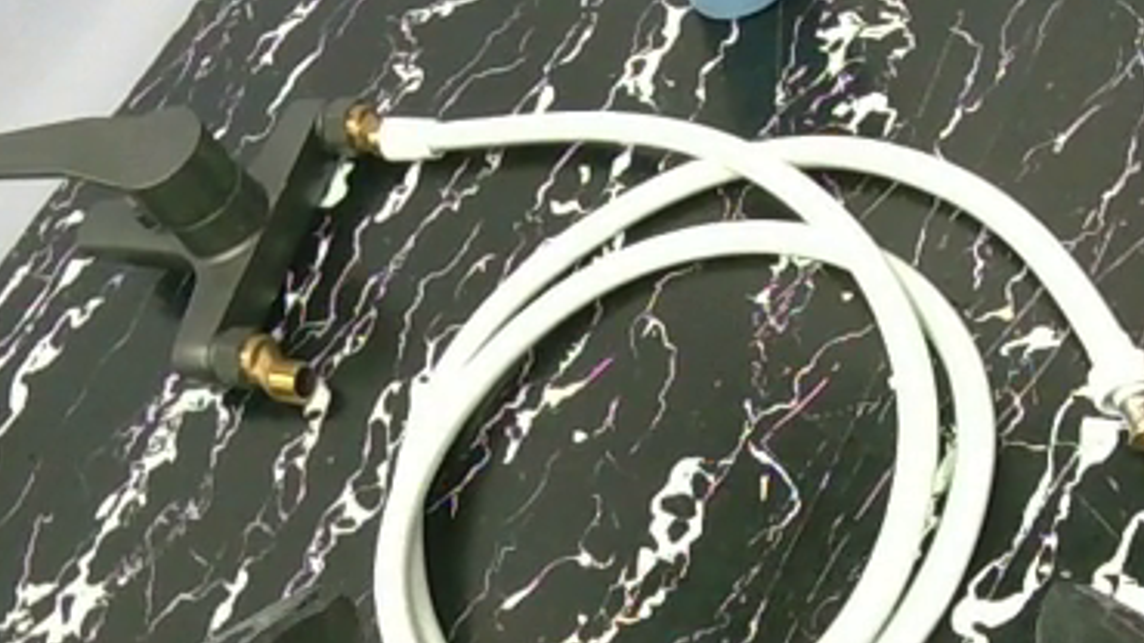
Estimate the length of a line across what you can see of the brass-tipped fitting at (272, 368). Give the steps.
Real size ≈ 3.7 cm
Opposite edges: (243, 351), (313, 391)
Apparent size = sqrt((313 - 243)^2 + (391 - 351)^2) = 81 px
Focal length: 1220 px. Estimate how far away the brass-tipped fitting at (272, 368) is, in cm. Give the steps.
Depth = focal length * real size / apparent size = 1220 * 3.7 / 81 = 55.7 cm
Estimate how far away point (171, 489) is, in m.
0.597
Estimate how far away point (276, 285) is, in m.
0.623
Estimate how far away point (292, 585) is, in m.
0.537
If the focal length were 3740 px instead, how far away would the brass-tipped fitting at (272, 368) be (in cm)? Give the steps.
Depth = focal length * real size / apparent size = 3740 * 3.7 / 81 = 170.8 cm
